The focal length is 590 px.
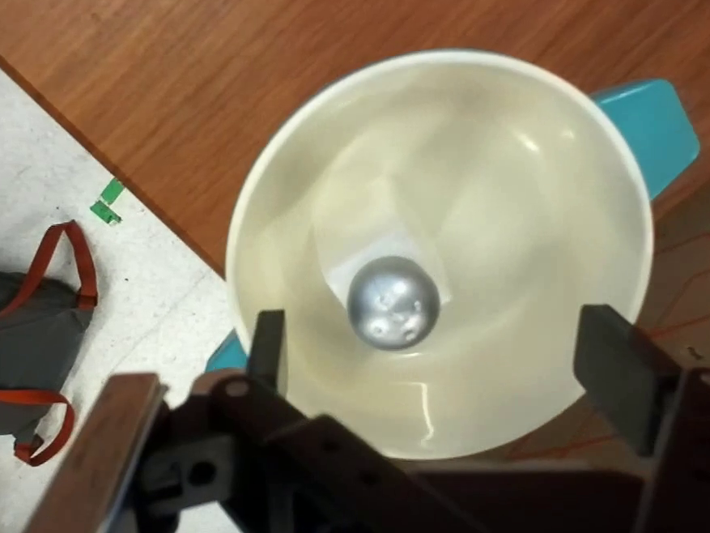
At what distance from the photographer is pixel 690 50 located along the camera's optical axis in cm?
21.8

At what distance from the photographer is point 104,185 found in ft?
3.10

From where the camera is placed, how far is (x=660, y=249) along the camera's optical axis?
10.38 inches

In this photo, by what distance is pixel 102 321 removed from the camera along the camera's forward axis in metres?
1.01

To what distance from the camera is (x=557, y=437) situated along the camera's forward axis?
23.7cm

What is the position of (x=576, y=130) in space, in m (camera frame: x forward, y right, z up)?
(0.176, 0.064, 0.039)

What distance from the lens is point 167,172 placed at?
21.9cm

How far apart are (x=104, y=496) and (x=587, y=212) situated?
0.16 metres

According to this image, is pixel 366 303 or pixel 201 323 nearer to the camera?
pixel 366 303

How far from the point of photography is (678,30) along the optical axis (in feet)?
0.71

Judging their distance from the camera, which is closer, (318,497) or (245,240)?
(318,497)

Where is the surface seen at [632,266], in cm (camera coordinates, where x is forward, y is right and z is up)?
(18.0, 8.2, 0.0)

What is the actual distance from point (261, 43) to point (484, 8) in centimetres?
7.9

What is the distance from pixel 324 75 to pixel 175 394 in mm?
959

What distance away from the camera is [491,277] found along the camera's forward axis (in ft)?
0.76

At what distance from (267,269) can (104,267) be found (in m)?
0.89

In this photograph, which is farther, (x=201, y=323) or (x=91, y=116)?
(x=201, y=323)

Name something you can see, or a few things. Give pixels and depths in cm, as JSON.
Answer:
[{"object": "white pot", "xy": [517, 238], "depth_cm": 22.5}, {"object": "salt cellar", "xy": [391, 298], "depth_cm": 16.3}]
